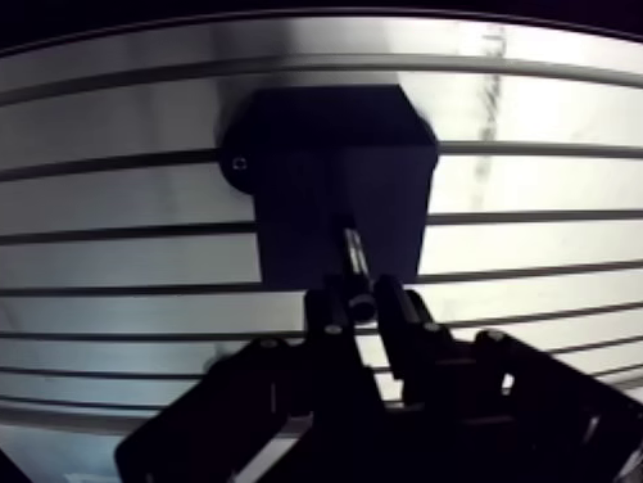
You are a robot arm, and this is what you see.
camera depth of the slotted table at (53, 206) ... 10.7 inches
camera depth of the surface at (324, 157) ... 7.4 inches
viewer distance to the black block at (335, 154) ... 7.4 inches
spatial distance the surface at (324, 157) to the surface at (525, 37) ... 5.5 inches
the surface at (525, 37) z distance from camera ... 9.0 inches
